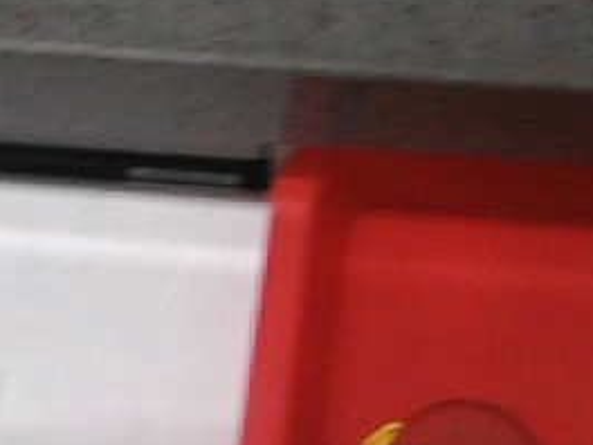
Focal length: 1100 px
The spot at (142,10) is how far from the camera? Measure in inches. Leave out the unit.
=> 11.4
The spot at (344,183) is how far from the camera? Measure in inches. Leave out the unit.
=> 13.7
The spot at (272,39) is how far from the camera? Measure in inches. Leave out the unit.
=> 11.2
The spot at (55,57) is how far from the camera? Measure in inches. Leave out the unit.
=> 11.3
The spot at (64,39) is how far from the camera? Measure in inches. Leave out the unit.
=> 11.3
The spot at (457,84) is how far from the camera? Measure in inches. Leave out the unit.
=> 11.1
